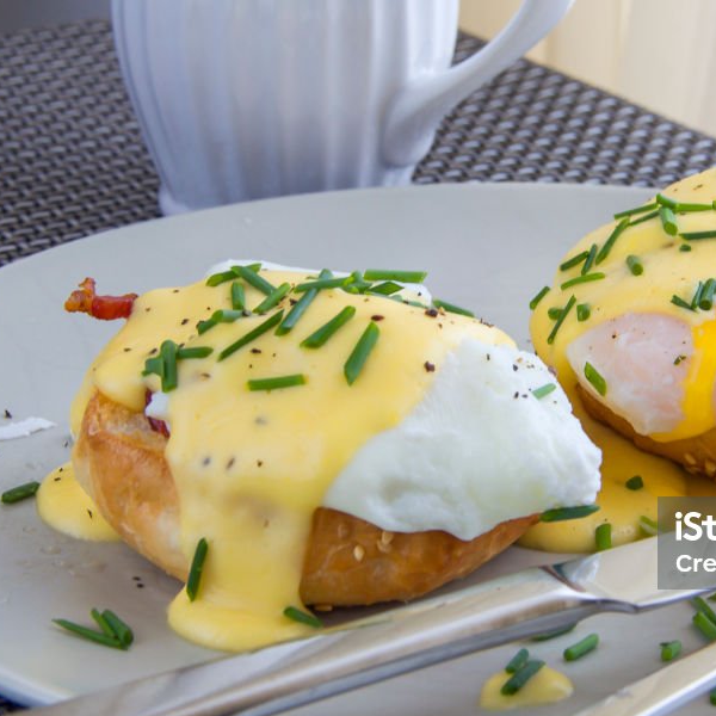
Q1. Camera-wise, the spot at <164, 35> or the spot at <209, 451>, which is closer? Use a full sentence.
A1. Of the spot at <164, 35> and the spot at <209, 451>, the one in front from the camera's view is the spot at <209, 451>.

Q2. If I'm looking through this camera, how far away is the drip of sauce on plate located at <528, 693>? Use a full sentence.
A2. The drip of sauce on plate located at <528, 693> sits 366 mm from the camera.

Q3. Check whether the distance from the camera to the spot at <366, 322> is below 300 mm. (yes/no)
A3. no

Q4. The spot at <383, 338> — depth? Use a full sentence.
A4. In this image, the depth of the spot at <383, 338> is roughly 392 mm.

